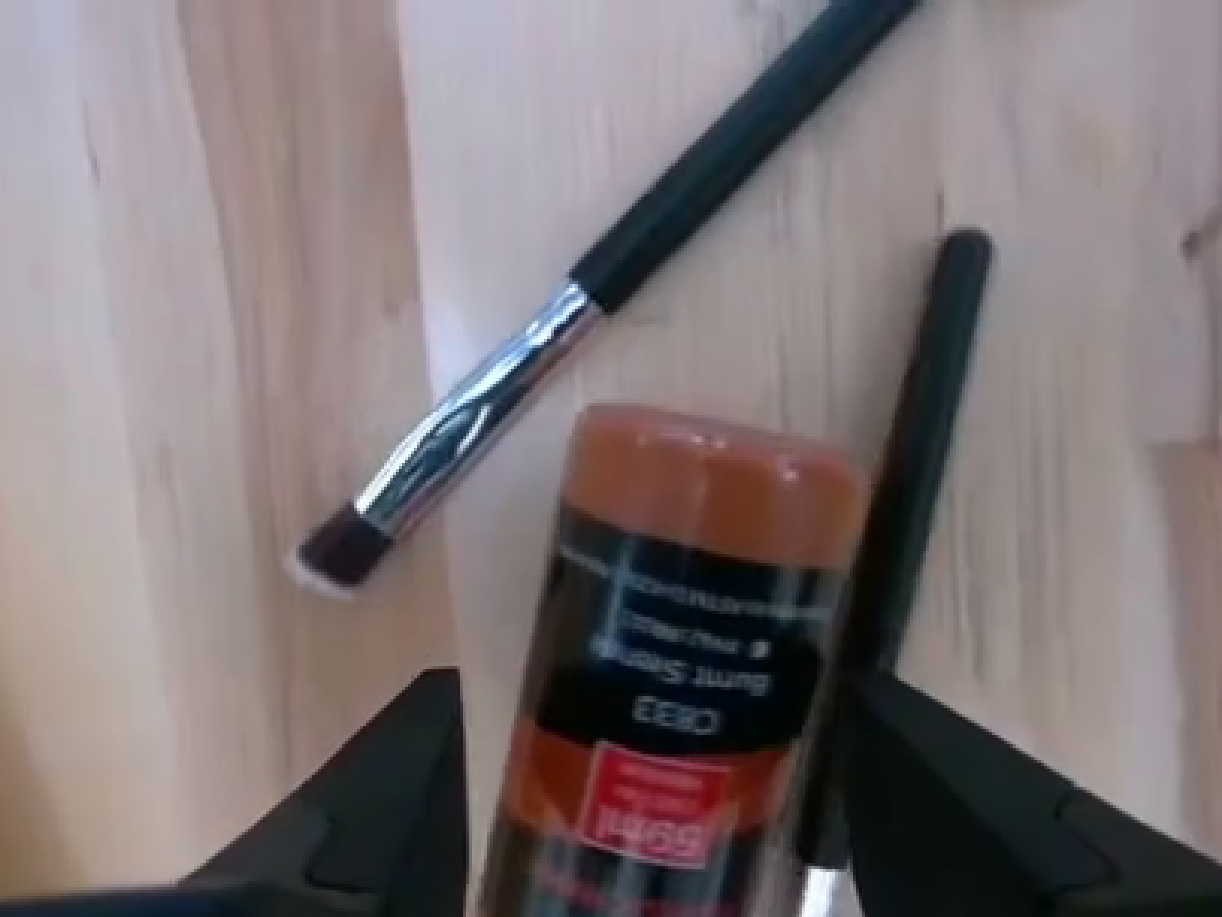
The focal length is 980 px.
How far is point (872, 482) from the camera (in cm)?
12.5
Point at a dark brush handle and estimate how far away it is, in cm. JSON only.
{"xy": [718, 164], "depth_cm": 11.7}
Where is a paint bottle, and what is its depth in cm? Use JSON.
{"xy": [712, 509], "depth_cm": 9.3}
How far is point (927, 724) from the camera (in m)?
0.086
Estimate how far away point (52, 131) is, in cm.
12.8
